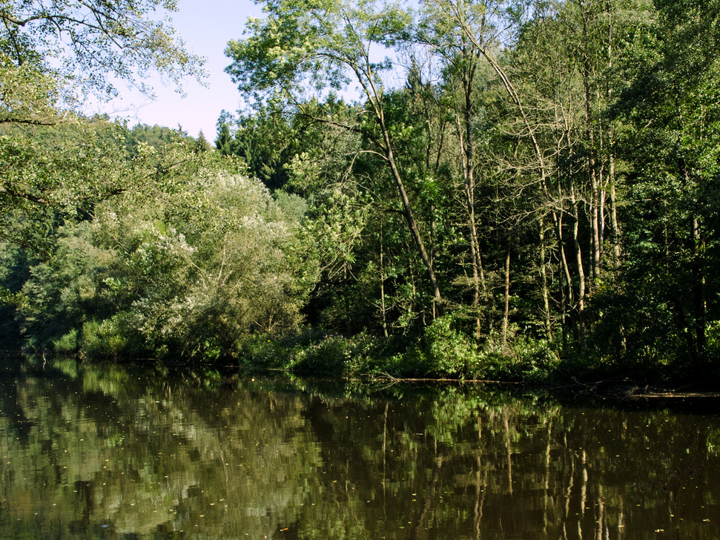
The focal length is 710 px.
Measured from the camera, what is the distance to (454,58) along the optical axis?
78.6 ft

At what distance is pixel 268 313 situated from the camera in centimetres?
3236

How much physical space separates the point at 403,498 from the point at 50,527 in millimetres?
4332

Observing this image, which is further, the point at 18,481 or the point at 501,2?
the point at 501,2

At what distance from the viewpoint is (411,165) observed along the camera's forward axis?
26.7 metres

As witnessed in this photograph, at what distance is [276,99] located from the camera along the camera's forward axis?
2397 centimetres

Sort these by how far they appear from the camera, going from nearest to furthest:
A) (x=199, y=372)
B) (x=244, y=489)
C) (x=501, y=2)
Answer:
(x=244, y=489) < (x=501, y=2) < (x=199, y=372)

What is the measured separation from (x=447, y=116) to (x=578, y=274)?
7556mm

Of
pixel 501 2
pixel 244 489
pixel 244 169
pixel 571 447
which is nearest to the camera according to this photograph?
pixel 244 489

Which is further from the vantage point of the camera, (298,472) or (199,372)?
(199,372)

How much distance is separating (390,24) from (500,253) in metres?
8.48

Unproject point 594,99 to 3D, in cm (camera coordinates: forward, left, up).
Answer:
(2175, -706, 510)

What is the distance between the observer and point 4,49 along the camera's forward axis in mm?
11589

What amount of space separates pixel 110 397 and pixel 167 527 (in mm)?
15888

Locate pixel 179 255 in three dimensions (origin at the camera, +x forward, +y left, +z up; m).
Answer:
(32.02, 8.08, 0.62)

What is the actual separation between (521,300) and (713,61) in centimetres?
1034

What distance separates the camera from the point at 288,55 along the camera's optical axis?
22500 millimetres

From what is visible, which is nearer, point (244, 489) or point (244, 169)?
point (244, 489)

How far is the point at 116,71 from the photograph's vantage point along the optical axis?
1267 centimetres

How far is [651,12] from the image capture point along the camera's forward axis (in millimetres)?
20233

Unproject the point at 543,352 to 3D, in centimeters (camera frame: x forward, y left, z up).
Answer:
(2191, -564, -256)

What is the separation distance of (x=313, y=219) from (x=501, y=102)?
8956mm

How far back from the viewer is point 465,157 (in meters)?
24.1
